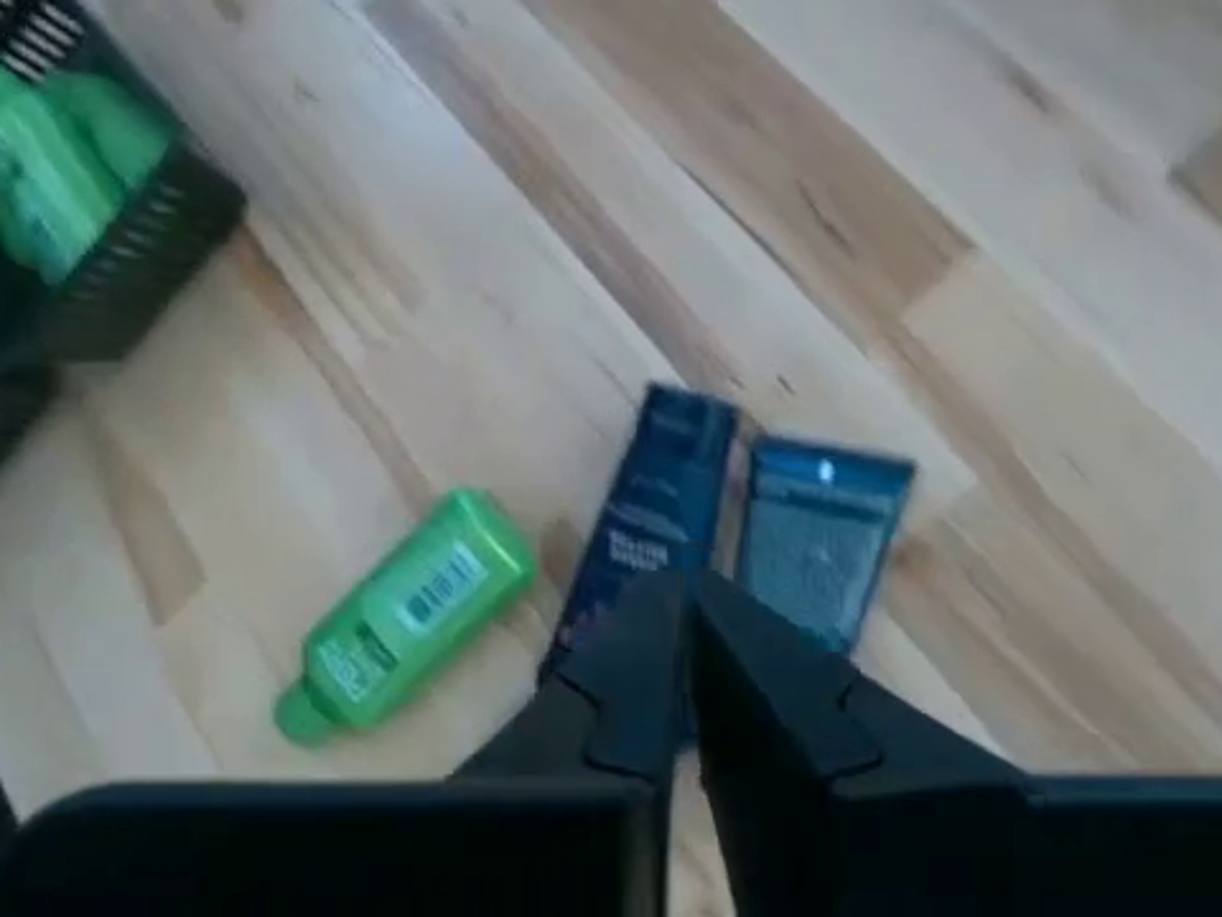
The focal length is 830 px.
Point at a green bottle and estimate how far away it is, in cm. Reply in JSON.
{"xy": [456, 571], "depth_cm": 24.9}
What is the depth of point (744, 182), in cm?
26.0
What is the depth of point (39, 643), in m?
0.33
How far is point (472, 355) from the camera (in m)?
0.28
